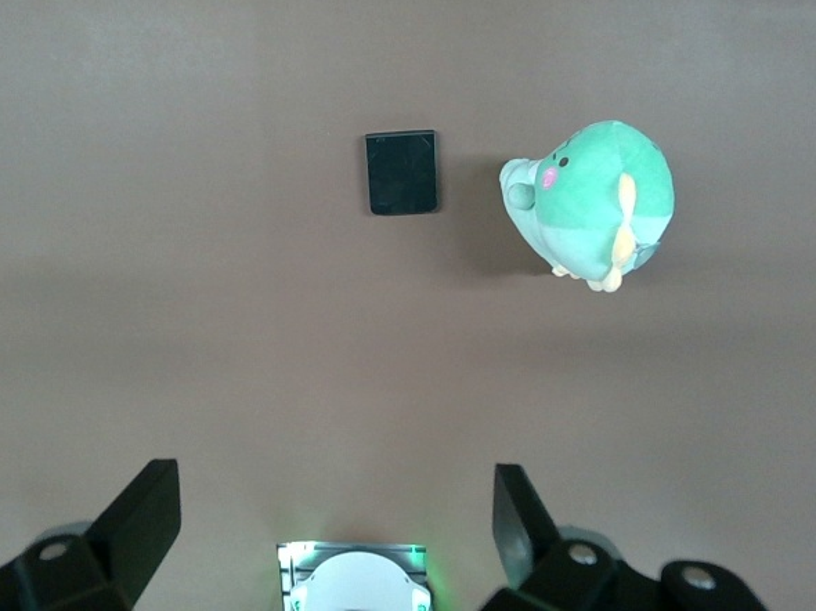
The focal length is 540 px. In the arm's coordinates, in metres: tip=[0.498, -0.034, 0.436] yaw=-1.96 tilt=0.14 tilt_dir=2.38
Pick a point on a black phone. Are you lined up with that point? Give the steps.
Black phone: at (403, 158)
Going straight down, the gripper lands at: (383, 236)
Offset right in the picture ≈ 0.021 m
Offset up in the picture ≈ 0.084 m
Picture right, in the arm's axes = (cos(yaw), sin(yaw)) = (cos(-1.96), sin(-1.96)) = (-0.379, -0.925)
Picture up, in the arm's axes = (-sin(yaw), cos(yaw)) = (0.925, -0.379)
Move = offset right × picture right + offset up × picture up = 0.021 × (-0.379, -0.925) + 0.084 × (0.925, -0.379) = (0.070, -0.051) m
Goal = tip + move = (0.498, -0.034) + (0.070, -0.051) = (0.568, -0.085) m
Distance to move = √(0.070² + (-0.051)²) = 0.087 m
Lined up (within 0.02 m)? 0.087 ≥ 0.02, so no
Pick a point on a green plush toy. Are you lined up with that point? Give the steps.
Green plush toy: at (592, 206)
Going straight down, the gripper lands at: (383, 236)
Offset right in the picture ≈ 0.160 m
Offset up in the picture ≈ 0.053 m
Picture right, in the arm's axes = (cos(yaw), sin(yaw)) = (cos(-1.96), sin(-1.96)) = (-0.379, -0.925)
Picture up, in the arm's axes = (-sin(yaw), cos(yaw)) = (0.925, -0.379)
Move = offset right × picture right + offset up × picture up = 0.160 × (-0.379, -0.925) + 0.053 × (0.925, -0.379) = (-0.012, -0.168) m
Goal = tip + move = (0.498, -0.034) + (-0.012, -0.168) = (0.486, -0.202) m
Distance to move = √((-0.012)² + (-0.168)²) = 0.168 m
Lined up (within 0.02 m)? 0.168 ≥ 0.02, so no
